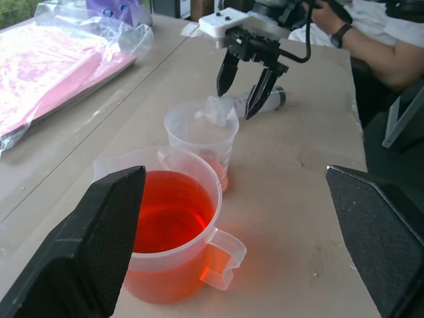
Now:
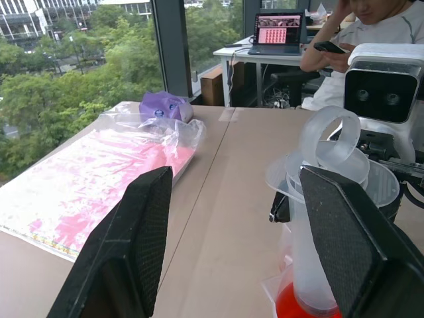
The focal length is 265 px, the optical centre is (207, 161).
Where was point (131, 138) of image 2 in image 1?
[69, 35]
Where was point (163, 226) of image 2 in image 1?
on the gripper
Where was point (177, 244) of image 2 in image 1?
[81, 141]
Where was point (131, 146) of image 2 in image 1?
[67, 43]
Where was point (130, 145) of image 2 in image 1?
[66, 42]
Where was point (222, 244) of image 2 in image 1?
[126, 146]
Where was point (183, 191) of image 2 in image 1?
[109, 95]
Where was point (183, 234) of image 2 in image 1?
[91, 133]
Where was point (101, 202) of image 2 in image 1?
[10, 90]
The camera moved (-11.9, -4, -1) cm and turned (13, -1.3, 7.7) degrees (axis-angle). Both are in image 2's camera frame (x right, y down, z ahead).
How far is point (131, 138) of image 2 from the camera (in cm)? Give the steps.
Match in image 1: (69, 35)
Lens distortion: small
Corrected for the turn = (69, 35) rotated by (-13, 1.3, -7.7) degrees = (75, 121)
Shift in x = 75 - 131 = -56 px
Pixels from centre = 75 - 207 = -132 px
Depth = (focal length * move right - pixels from centre * move ahead) / shift = (265 * (-11.9) - (-132) * (-1)) / (-56) = (-3153.5 - 132) / (-56) = -3285.5 / (-56) = 58.7 cm
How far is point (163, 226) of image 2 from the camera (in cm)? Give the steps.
Match in image 1: it moves with the camera, so can't triangulate
Depth: about 8.5 cm
